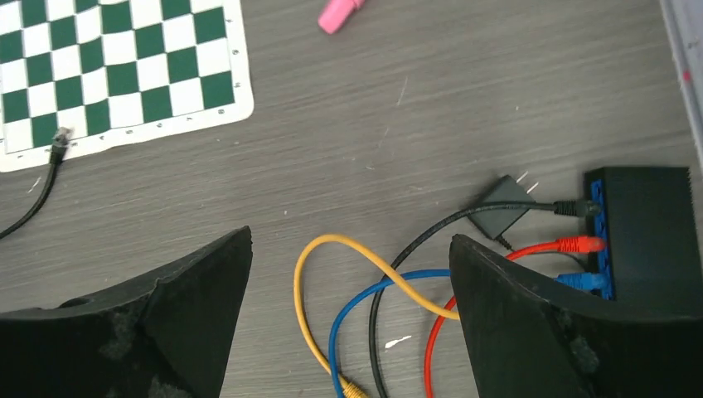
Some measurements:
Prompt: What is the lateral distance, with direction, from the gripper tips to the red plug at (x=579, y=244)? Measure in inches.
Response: From here, 7.3 in right.

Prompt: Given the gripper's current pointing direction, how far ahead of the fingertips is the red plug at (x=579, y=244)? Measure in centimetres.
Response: The red plug at (x=579, y=244) is 7.3 cm ahead.

